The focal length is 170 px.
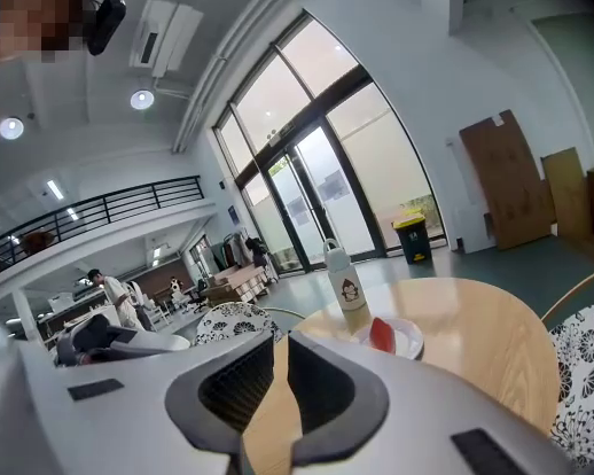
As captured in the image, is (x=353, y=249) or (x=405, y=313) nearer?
(x=405, y=313)

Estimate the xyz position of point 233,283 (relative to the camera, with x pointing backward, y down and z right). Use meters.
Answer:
(-2.703, 0.773, -1.059)

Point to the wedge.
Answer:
(383, 333)

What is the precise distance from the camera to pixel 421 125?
1517 millimetres

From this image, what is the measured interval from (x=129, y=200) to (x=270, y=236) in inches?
142.37

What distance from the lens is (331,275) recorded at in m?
0.47

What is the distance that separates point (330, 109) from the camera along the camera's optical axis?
7.536 feet

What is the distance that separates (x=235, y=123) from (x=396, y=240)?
13.366ft

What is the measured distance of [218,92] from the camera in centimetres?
300.1

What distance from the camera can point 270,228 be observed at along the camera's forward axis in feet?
12.72

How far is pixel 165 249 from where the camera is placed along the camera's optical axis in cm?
495.9

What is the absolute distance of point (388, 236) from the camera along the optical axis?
96.13 inches

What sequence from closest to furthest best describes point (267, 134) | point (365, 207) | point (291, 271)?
point (365, 207) → point (267, 134) → point (291, 271)

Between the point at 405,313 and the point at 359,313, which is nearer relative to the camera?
the point at 405,313

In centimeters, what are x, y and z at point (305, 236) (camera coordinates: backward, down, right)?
(-333.5, -1.3, 16.6)

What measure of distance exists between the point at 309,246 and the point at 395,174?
191.3 cm

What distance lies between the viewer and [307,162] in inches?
111.51

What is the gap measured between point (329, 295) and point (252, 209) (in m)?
2.76
